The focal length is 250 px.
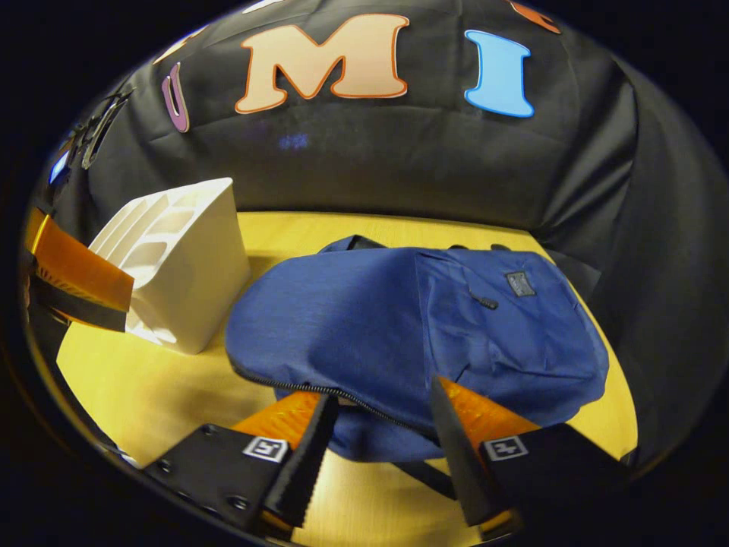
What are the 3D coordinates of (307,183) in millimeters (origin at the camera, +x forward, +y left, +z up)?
(553, 144, 252)

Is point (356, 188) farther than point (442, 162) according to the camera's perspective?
Yes

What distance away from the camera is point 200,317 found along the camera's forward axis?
0.262 meters

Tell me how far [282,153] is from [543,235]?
73.4cm

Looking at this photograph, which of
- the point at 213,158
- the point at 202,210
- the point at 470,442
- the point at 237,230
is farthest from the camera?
the point at 213,158

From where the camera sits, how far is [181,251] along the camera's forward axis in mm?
208

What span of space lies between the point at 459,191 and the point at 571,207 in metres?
0.339

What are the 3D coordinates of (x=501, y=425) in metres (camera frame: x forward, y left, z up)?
(0.072, -0.057, -0.074)

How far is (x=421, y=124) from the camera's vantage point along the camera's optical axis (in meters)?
0.417

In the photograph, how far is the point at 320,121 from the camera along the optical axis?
433mm

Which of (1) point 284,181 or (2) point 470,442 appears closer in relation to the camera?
(2) point 470,442

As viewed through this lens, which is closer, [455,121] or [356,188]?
[455,121]

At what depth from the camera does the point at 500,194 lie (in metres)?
0.496

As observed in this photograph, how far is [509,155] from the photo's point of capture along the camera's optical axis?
42.0cm

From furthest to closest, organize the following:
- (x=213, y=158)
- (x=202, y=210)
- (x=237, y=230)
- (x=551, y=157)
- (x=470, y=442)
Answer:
(x=213, y=158), (x=551, y=157), (x=237, y=230), (x=202, y=210), (x=470, y=442)

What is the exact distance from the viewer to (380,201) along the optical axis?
568mm

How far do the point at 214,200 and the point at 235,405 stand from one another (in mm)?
288

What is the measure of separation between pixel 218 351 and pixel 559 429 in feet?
1.199

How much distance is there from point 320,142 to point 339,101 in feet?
0.394

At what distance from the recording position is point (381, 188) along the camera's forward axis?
543 mm

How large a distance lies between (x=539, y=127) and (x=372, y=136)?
39.4 centimetres

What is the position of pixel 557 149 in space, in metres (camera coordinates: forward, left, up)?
(0.367, -0.448, 0.349)

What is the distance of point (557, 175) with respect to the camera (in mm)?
414
